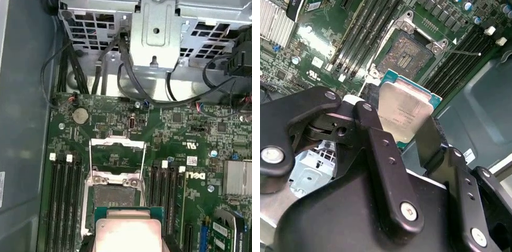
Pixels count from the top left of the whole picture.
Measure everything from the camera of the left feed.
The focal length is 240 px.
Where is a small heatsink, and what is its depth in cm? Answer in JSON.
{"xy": [242, 177], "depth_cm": 28.9}
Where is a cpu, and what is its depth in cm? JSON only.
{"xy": [127, 249], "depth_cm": 15.1}
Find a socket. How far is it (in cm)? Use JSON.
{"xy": [113, 195], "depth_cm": 29.5}
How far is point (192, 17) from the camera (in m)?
0.233
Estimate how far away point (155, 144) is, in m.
0.304
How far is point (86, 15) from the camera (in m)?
0.243
